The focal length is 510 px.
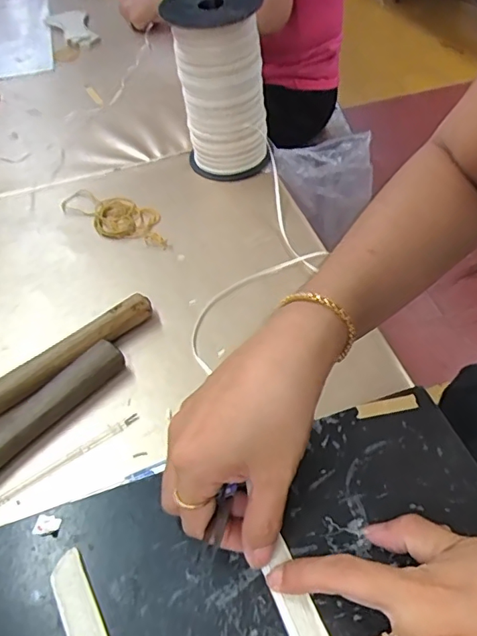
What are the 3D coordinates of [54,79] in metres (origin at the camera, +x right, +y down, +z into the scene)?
(-0.291, -0.378, 0.803)

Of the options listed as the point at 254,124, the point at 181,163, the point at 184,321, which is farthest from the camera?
the point at 181,163

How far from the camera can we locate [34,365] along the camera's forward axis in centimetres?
38.5

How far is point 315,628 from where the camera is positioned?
25.6 centimetres

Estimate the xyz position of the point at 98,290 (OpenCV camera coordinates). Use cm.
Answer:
(-12.8, -2.5, 46.6)

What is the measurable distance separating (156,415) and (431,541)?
7.92 inches

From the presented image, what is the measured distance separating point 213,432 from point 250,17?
39.2 cm

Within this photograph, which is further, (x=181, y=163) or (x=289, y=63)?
(x=289, y=63)

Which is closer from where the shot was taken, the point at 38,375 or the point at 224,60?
the point at 38,375

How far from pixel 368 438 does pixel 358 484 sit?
0.03 m

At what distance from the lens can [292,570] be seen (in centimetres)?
26.2

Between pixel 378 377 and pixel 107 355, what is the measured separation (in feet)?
0.68

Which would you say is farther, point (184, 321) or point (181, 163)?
point (181, 163)

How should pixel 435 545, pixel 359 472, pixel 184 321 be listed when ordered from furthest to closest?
pixel 184 321
pixel 359 472
pixel 435 545

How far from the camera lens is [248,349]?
0.27 meters

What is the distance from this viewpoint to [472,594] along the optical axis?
21.7 cm

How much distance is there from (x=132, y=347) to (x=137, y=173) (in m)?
0.27

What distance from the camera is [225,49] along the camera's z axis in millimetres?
465

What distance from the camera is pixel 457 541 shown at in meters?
0.25

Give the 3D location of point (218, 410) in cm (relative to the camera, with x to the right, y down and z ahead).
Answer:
(-1.0, 4.6, 25.3)

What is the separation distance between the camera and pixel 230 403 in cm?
25.0

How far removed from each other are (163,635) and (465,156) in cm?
33.0

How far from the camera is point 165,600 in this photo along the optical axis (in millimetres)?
269
